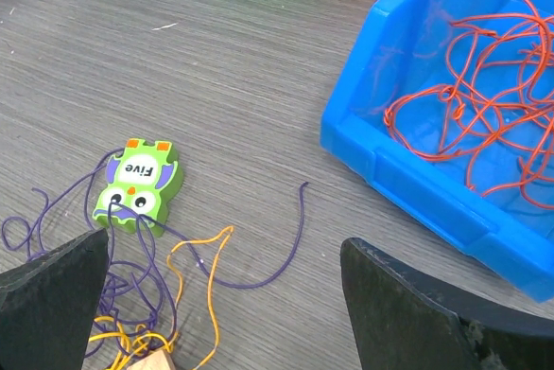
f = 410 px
> Judging by depth from the camera, is the blue bin seen at (529, 241) farther or closer than the green owl block seen at (143, 172)?
closer
> How should the gripper move laterally to back off from the green owl block seen at (143, 172): to the right or to the left?
right
> gripper too close to the blue bin seen at (529, 241). which way should it move sideways, left or right?
left
> As the frame is displayed, does the green owl block seen at (143, 172) sit down or up from the blue bin seen at (529, 241)?
up
